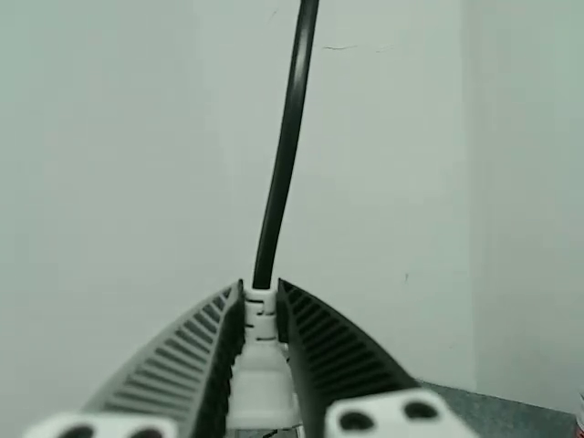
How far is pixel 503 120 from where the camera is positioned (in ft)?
1.587

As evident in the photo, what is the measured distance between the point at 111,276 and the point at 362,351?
476 millimetres

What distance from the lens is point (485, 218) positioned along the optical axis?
52.9 centimetres

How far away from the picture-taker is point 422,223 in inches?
21.83

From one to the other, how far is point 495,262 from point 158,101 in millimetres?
477

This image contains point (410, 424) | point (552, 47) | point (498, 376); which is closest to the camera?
point (410, 424)

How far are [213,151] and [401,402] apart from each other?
1.648 ft

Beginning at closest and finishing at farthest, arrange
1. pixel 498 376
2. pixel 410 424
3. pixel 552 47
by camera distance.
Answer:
pixel 410 424 → pixel 552 47 → pixel 498 376

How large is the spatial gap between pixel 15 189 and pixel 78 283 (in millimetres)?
123

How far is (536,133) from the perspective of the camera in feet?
1.556

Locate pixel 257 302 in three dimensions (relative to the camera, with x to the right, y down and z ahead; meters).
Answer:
(-0.010, 0.025, 0.129)

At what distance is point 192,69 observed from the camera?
1.654 feet

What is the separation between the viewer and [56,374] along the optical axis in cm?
46.0

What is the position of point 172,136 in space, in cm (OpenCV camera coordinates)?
(-14.6, -10.6, 51.5)

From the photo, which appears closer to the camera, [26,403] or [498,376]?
[26,403]

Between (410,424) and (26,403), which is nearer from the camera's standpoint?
(410,424)

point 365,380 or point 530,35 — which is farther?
point 530,35

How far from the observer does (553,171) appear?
0.482 metres

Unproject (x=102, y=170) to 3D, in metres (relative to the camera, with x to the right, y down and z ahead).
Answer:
(-0.217, -0.060, 0.482)

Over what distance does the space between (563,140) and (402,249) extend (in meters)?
0.225

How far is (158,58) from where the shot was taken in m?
0.489

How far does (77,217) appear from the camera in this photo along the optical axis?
1.519ft

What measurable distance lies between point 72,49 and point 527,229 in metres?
0.574
